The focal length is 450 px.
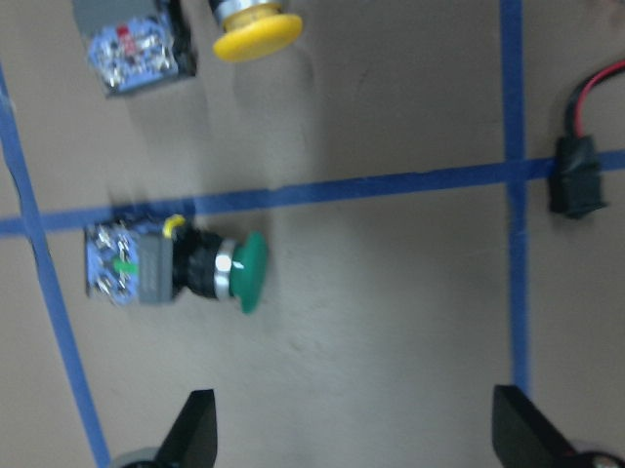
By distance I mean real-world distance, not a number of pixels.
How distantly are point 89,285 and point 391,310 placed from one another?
14.4 cm

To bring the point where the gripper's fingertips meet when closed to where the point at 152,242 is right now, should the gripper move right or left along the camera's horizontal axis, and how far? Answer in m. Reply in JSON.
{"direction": "left", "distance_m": 0.080}

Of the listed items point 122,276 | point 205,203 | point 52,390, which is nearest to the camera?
point 122,276

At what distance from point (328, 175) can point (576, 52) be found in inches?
4.88

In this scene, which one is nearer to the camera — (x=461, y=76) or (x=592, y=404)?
(x=461, y=76)

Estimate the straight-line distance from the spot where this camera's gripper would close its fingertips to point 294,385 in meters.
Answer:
0.09

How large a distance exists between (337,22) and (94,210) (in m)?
0.14

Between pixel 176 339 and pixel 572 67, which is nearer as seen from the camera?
pixel 572 67

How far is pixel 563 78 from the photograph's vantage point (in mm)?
205

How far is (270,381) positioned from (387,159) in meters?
0.13

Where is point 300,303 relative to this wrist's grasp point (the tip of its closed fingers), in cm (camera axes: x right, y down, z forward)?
(-2.0, -2.2, 7.2)

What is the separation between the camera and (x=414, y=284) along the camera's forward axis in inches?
9.06

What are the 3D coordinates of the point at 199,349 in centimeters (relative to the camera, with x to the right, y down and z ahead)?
(-6.1, 6.0, 23.9)

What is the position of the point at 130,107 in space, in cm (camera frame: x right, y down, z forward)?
(-8.5, -5.9, 20.8)

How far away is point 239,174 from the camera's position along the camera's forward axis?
216 millimetres

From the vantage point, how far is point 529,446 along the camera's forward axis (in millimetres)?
119

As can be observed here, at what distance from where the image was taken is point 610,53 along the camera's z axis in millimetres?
203

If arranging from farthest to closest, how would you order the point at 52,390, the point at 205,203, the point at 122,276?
1. the point at 52,390
2. the point at 205,203
3. the point at 122,276

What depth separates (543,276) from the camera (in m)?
0.23

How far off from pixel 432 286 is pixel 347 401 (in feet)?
0.26

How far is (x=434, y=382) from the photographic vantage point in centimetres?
24.4

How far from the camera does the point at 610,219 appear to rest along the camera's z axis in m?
0.22

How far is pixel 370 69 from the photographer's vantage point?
20.4 cm

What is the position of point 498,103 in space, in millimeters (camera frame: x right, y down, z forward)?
(84, -61, 208)

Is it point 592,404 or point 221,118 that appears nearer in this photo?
point 221,118

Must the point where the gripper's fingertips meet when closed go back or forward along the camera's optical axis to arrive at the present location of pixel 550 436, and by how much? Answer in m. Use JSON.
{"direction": "back", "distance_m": 0.047}

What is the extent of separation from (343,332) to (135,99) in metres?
0.15
